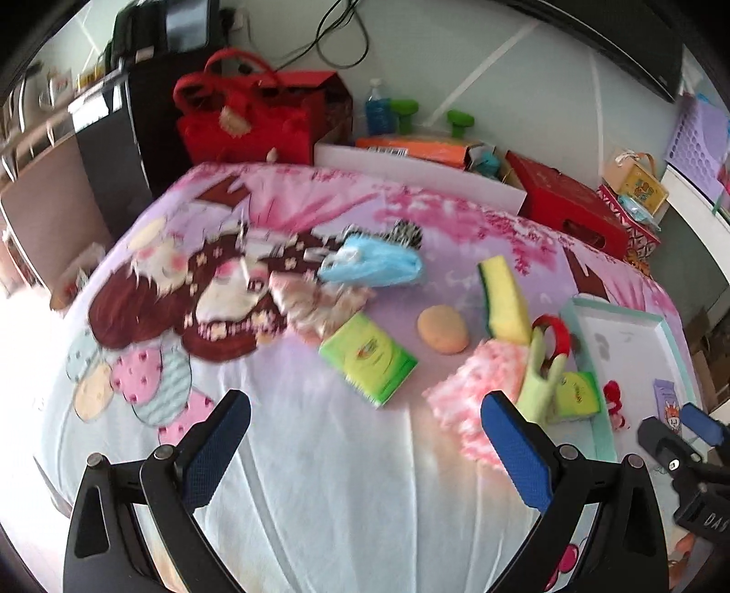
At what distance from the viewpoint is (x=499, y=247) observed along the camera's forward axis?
35.9 cm

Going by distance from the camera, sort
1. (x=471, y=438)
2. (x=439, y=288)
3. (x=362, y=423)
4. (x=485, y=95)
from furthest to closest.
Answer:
(x=485, y=95)
(x=439, y=288)
(x=362, y=423)
(x=471, y=438)

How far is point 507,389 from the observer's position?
0.542 feet

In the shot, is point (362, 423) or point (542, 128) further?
point (542, 128)

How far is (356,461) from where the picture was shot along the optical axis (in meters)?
0.181

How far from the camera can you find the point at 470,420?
177 millimetres

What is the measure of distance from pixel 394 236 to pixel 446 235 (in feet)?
0.395

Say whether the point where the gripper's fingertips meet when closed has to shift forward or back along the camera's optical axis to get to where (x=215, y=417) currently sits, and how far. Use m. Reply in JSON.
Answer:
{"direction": "back", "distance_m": 0.048}

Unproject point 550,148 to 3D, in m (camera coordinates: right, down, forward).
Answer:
(0.532, -0.474, 0.564)

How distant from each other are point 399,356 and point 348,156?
0.399 meters

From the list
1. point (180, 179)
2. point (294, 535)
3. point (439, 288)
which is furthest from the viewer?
point (180, 179)

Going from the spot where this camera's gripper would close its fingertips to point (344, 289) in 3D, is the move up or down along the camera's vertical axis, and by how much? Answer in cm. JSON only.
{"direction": "up", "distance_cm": 5.6}

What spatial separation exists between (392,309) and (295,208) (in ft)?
0.683

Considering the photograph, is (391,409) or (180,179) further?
(180,179)

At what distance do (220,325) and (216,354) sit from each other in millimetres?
32

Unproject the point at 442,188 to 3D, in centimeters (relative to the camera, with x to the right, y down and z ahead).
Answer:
(14.1, -22.5, 45.4)

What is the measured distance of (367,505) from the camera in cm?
16.2

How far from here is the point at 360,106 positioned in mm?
605

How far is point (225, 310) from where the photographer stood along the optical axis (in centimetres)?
24.8

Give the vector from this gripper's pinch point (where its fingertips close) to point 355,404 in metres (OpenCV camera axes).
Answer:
(-0.006, 0.035, 0.078)

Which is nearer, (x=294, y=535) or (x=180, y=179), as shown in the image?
(x=294, y=535)

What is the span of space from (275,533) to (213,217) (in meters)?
0.359

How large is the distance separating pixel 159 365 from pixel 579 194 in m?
0.867

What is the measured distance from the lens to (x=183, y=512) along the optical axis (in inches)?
1.65

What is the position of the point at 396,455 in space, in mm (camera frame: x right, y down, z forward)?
(24, 104, 187)

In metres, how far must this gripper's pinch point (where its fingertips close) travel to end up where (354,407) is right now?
0.085

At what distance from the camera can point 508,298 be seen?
216 millimetres
